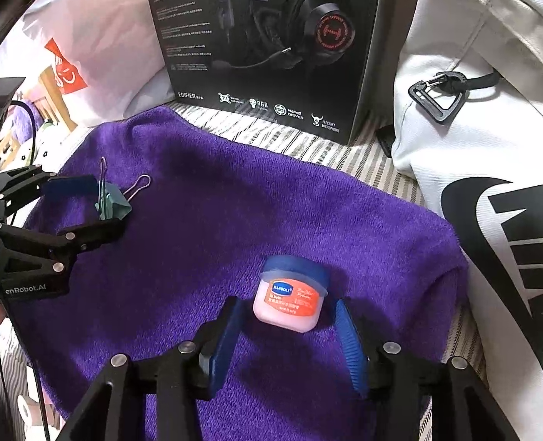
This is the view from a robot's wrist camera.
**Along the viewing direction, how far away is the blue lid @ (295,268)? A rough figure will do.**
4 inches

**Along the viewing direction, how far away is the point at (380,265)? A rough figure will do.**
5 inches

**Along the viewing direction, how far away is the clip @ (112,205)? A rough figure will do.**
6 inches

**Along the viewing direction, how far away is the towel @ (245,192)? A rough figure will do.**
6 inches

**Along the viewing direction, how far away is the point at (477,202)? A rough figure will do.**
3 inches

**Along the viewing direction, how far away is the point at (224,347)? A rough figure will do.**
3 inches

